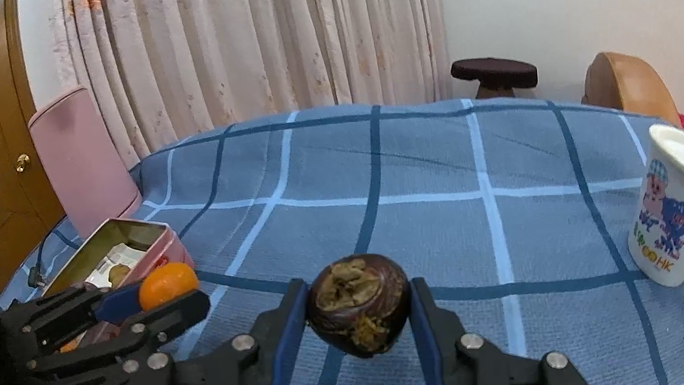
> Would you mind estimating how wide the dark brown fruit at [357, 309] is?
approx. 38mm
> Please compare the dark brown fruit at [357, 309] and the stool at [498, 77] and say which is nearer to the camera.
the dark brown fruit
